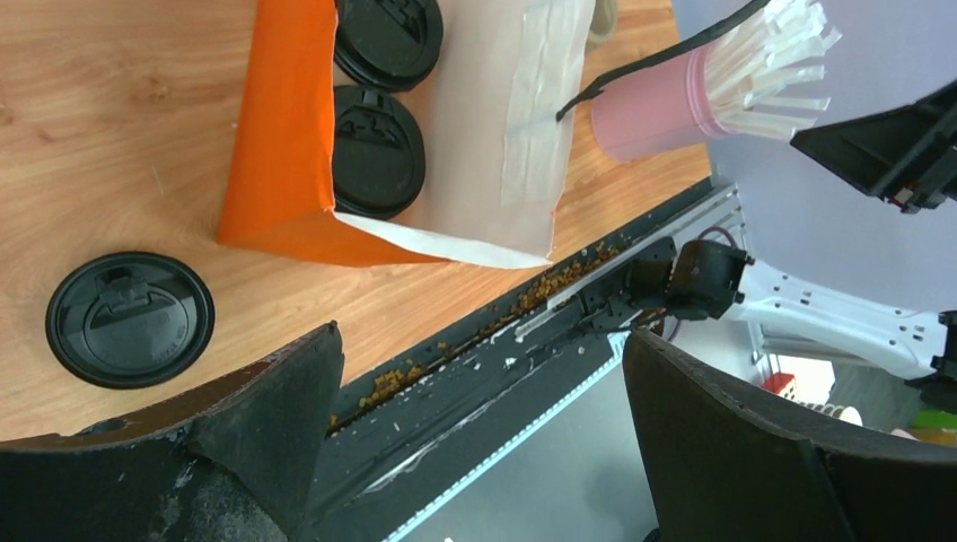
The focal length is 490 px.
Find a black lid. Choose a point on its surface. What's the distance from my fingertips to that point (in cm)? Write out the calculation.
Where the fingertips would meet: at (482, 333), depth ≈ 14.9 cm
Black lid: at (131, 316), depth ≈ 32.7 cm
Forward = object depth - fingertip depth = 32.7 - 14.9 = 17.8 cm
Right of the fingertips ≈ -24.0 cm
Down from the fingertips ≈ 1.0 cm
Total distance = √(forward² + right² + down²) = √(17.8² + (-24.0)² + 1.0²) = 29.9 cm
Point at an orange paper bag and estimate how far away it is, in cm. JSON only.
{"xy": [493, 93], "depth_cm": 28.8}
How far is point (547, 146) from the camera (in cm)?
24.4
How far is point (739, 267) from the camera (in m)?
0.534
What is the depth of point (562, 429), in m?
0.589
